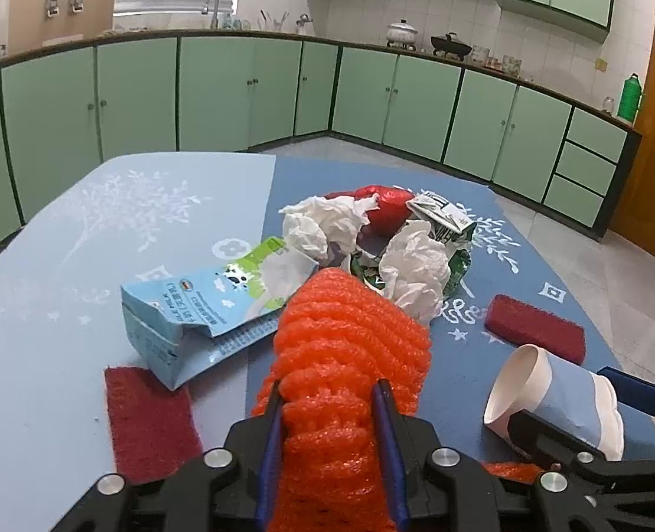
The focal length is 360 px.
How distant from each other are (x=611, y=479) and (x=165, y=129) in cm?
189.0

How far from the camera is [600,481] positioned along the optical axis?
82 millimetres

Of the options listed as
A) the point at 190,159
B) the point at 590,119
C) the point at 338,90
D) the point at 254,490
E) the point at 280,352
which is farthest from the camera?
the point at 338,90

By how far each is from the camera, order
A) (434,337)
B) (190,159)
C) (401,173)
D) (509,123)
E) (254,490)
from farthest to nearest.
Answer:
(509,123)
(401,173)
(190,159)
(434,337)
(254,490)

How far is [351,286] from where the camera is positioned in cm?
13.9

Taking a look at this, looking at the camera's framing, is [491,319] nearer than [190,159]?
Yes

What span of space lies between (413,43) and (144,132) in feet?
6.48

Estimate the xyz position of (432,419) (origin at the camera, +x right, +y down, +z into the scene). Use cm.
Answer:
(5.6, 8.1, 17.4)

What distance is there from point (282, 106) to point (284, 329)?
2299 millimetres

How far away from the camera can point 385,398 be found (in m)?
0.10

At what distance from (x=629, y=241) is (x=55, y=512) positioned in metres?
3.04

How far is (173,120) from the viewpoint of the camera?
1.58 m

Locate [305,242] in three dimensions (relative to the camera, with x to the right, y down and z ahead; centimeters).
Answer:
(-1.4, -1.5, 23.6)

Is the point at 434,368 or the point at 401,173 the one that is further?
the point at 401,173

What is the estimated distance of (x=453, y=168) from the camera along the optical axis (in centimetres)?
224.2

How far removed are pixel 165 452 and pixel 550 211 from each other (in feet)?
7.78

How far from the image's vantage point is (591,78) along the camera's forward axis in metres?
1.79

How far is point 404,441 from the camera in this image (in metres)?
0.08

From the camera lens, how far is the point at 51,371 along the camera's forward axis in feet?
0.53

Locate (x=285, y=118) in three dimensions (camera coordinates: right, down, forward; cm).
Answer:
(-27.4, -97.2, 223.7)

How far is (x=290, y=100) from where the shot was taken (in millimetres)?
2178

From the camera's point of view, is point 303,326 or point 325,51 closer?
point 303,326

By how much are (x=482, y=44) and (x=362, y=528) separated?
2.93m
